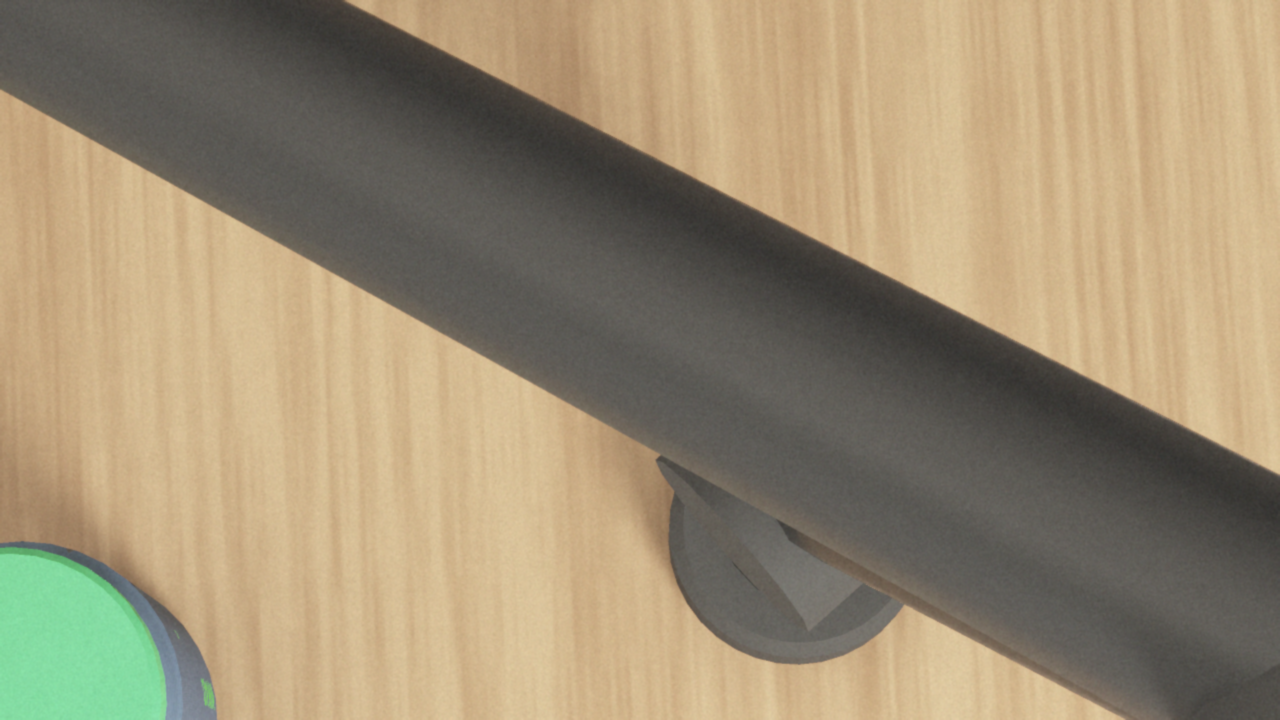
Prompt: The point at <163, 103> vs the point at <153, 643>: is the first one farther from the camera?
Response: no

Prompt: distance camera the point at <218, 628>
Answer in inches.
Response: 43.1

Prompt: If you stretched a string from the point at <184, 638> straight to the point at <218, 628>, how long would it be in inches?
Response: 1.7

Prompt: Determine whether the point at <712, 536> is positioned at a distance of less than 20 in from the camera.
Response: no

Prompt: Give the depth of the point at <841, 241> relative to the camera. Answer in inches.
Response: 43.9

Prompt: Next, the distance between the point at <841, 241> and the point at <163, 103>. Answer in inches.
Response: 19.1

